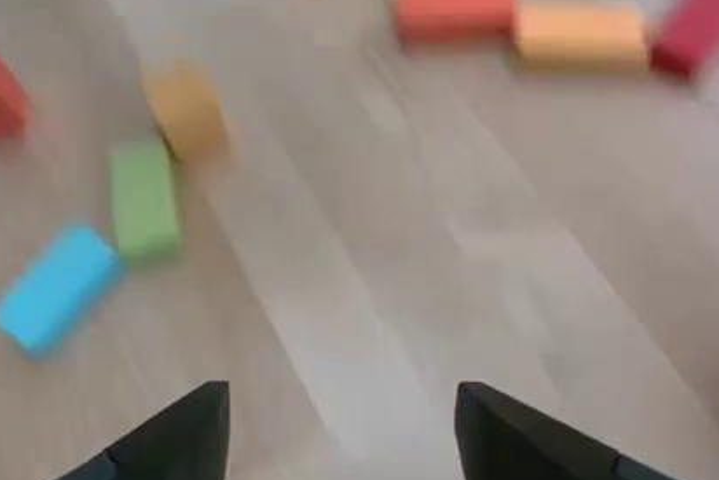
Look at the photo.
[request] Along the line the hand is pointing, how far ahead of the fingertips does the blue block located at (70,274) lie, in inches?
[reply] 6.2 inches
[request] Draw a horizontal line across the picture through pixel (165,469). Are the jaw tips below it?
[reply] Nope
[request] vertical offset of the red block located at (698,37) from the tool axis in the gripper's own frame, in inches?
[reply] 3.2 inches up
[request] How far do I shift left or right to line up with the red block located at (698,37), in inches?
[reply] 7.3 inches right
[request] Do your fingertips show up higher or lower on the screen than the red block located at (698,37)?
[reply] Lower
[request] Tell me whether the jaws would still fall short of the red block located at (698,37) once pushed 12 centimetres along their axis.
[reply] Yep
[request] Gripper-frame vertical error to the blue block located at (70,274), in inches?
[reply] 1.0 inches down
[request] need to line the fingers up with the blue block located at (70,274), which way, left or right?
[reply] Left
